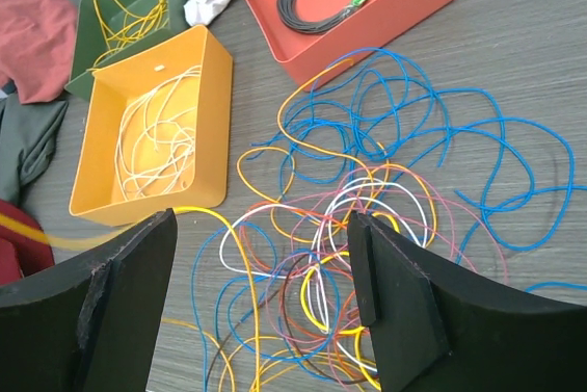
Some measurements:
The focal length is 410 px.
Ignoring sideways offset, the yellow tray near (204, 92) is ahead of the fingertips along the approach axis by 26.3 centimeters.
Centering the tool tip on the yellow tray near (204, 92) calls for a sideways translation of 6.8 centimeters left.
